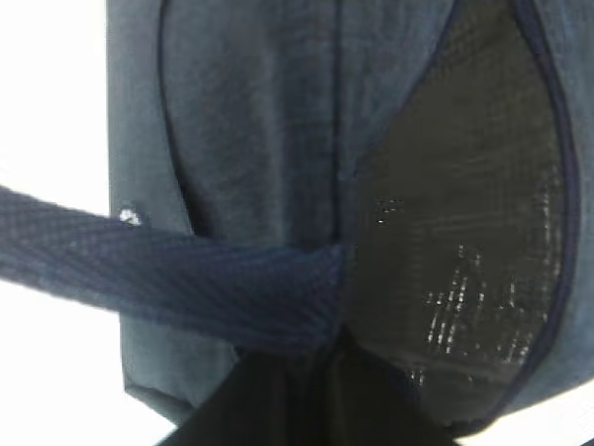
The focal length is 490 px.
In camera coordinates, point (589,395) has a depth of 31.5 cm.
The picture puts point (72,190) at a depth of 28.7 cm.
In this image, the depth of point (264,350) is roughly 9.4 cm.
Between point (183,434) and point (1,335), the one lying at greater depth is point (1,335).
From the lens, point (336,436) is about 7.1 cm away.
